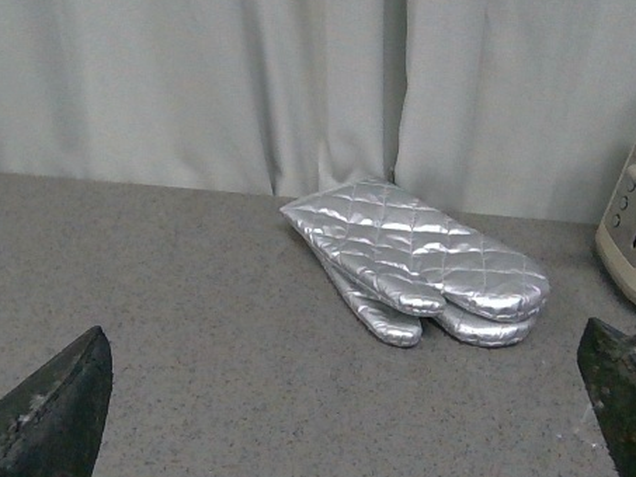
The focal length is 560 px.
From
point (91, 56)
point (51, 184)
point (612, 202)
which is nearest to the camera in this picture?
point (612, 202)

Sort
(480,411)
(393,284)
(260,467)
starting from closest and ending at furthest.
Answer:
(260,467)
(480,411)
(393,284)

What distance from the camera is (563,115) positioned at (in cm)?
63.4

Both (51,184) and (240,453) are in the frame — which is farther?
(51,184)

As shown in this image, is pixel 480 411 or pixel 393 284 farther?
pixel 393 284

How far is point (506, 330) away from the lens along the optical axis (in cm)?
50.5

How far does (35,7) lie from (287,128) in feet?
1.047

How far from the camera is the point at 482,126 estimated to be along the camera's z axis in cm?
65.5

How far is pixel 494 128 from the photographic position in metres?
0.655

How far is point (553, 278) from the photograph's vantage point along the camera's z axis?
2.000 ft

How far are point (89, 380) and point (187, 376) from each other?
1.286 ft

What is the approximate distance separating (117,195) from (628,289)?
1.920ft

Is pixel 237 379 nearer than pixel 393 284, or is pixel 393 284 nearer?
pixel 237 379

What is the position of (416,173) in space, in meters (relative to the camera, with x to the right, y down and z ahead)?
(0.116, -0.078, 0.676)

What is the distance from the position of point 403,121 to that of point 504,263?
0.204 metres

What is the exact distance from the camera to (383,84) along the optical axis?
2.096 feet

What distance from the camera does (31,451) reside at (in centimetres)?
7.0

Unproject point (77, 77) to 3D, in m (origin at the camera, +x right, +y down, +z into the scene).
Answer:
(-0.291, -0.195, 0.661)

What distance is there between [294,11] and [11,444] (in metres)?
0.610

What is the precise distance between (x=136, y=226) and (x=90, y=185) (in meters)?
0.127

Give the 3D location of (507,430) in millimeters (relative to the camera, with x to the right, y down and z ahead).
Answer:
(145, 147, 438)

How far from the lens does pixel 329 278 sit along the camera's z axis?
23.04 inches

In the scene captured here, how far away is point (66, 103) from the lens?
683mm
